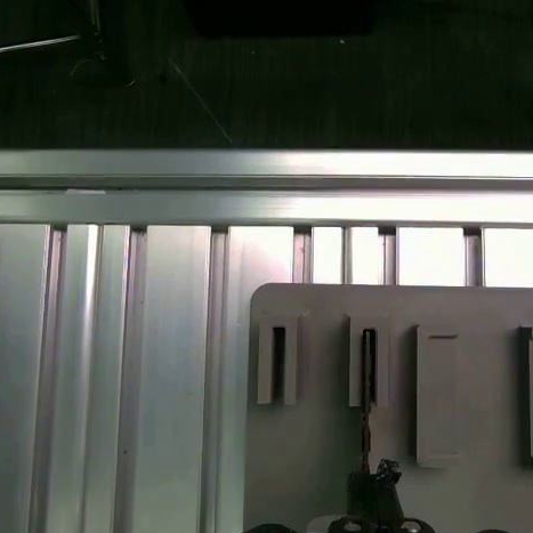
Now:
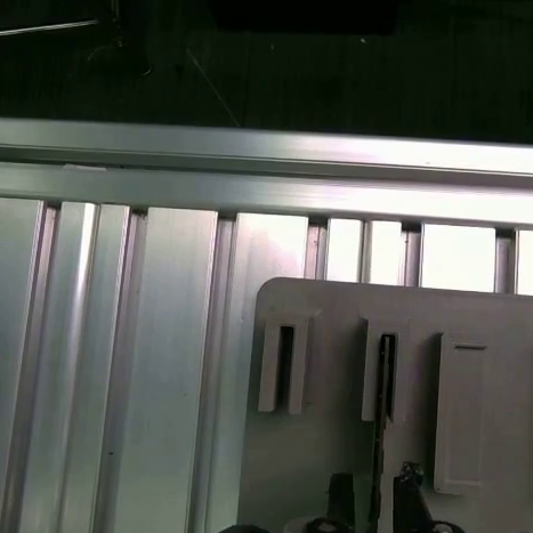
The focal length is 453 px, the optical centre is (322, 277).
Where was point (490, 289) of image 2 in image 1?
[461, 283]
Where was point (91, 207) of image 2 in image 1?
[95, 228]
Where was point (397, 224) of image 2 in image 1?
[374, 228]
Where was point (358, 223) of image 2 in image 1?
[339, 229]
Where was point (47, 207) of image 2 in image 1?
[53, 230]
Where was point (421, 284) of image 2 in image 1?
[398, 282]
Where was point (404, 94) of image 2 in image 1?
[385, 92]
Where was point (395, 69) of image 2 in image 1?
[375, 68]
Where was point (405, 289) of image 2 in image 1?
[383, 287]
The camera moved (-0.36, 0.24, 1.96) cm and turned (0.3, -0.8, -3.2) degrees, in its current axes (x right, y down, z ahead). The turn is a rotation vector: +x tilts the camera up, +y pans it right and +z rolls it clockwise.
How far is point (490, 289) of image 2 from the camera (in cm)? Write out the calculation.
Match in image 1: (461, 283)
Lens distortion: small
Corrected for the turn = (461, 283) rotated by (-0.3, 0.8, 3.2) degrees = (467, 293)
Parallax in x = 467 - 490 = -23 px
Pixels from centre = 467 - 322 = 145 px
Depth = (focal length × move right - pixels from centre × move ahead) / parallax = (453 × (-0.36) - 145 × 1.96) / (-23) = (-163.08 - 284.2) / (-23) = -447.28 / (-23) = 19.4 cm
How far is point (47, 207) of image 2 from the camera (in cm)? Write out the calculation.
Match in image 1: (53, 230)
Lens distortion: small
Corrected for the turn = (53, 230) rotated by (-0.3, 0.8, 3.2) degrees = (65, 218)
Parallax in x = 65 - 47 = 18 px
Pixels from centre = 65 - 322 = -257 px
Depth = (focal length × move right - pixels from centre × move ahead) / parallax = (453 × (-0.36) - (-257) × 1.96) / 18 = (-163.08 - (-503.72)) / 18 = 340.64 / 18 = 18.9 cm
